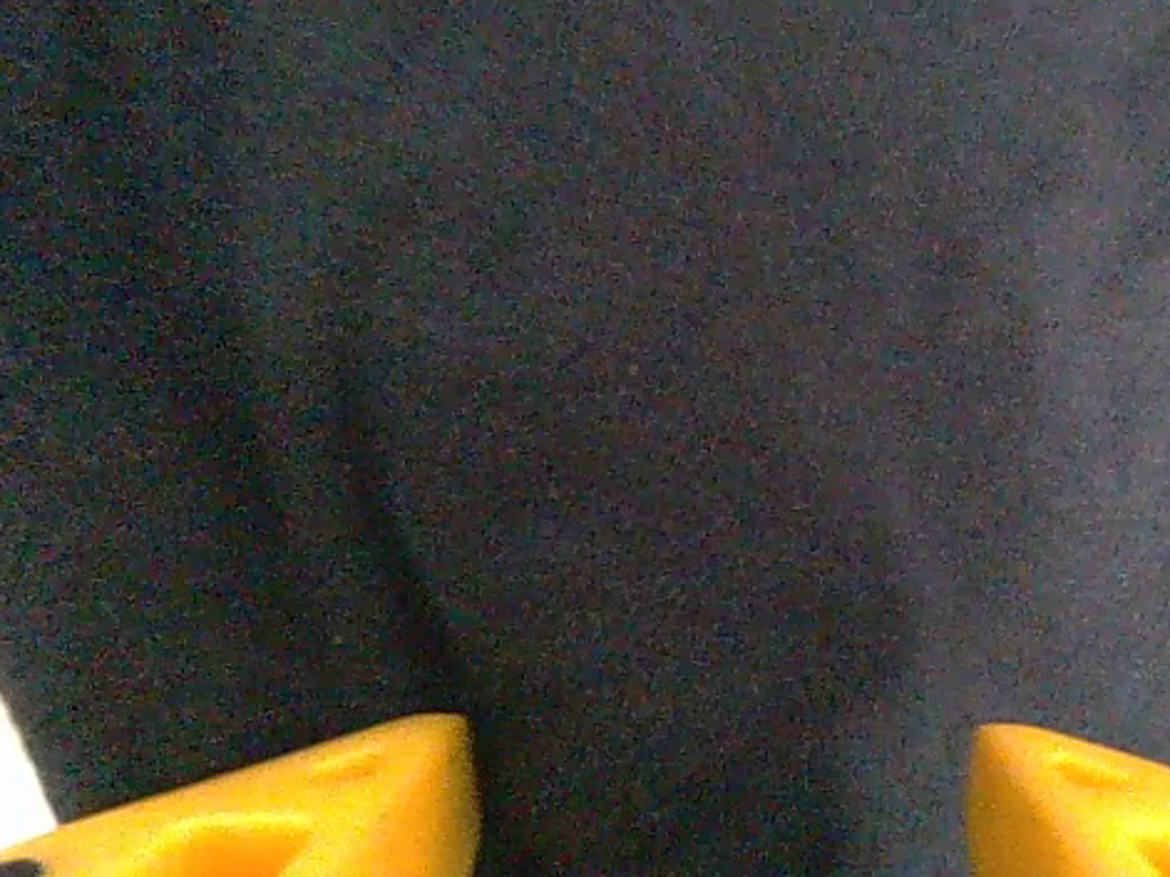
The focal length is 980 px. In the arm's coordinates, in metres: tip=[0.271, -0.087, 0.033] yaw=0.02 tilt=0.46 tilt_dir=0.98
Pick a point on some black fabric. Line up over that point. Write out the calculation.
Black fabric: pixel (731, 306)
Spot straight below the gripper: (697, 732)
Offset right in the picture ≈ 0.006 m
Offset up in the picture ≈ 0.045 m
Picture right, in the arm's axes = (cos(yaw), sin(yaw)) = (cos(0.02), sin(0.02)) = (1.000, 0.020)
Picture up, in the arm's axes = (-sin(yaw), cos(yaw)) = (-0.020, 1.000)
Move = offset right × picture right + offset up × picture up = 0.006 × (1.000, 0.020) + 0.045 × (-0.020, 1.000) = (0.005, 0.045) m
Goal = tip + move = (0.271, -0.087) + (0.005, 0.045) = (0.276, -0.042) m
Length of the move = √(0.005² + 0.045²) = 0.045 m
Lined up to begin with (within 0.02 m)? 0.045 ≥ 0.02, so no
